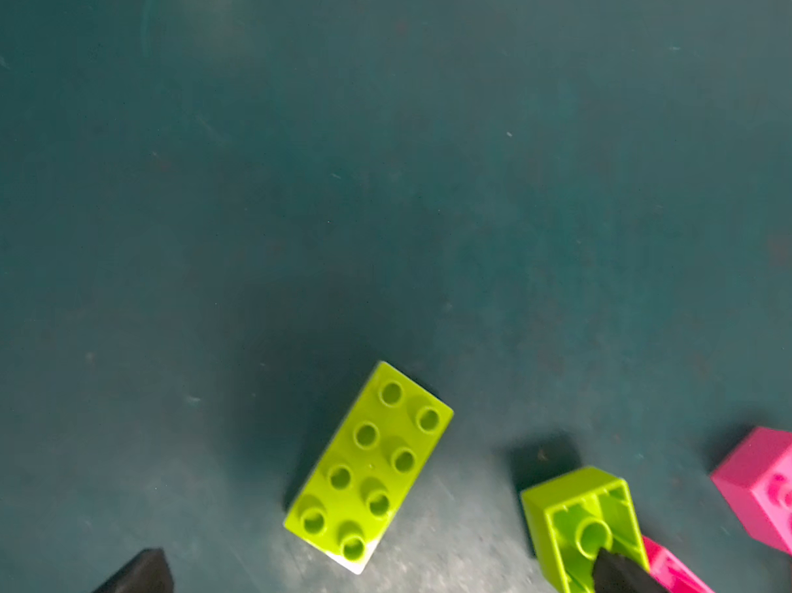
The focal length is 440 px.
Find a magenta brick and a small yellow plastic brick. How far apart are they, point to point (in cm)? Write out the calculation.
Magenta brick: at (777, 482), depth ≈ 16.4 cm
Small yellow plastic brick: at (354, 493), depth ≈ 15.0 cm
Difference across the image ≈ 15.8 cm
Depth difference = 16.4 − 15.0 = 1.4 cm
Total distance = √(difference across the image² + depth difference²) = √(15.8² + 1.4²) = 15.9 cm
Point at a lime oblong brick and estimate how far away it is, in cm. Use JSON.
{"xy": [581, 512], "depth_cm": 15.2}
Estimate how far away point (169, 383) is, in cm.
15.2
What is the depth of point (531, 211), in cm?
17.2
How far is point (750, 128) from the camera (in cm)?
18.8
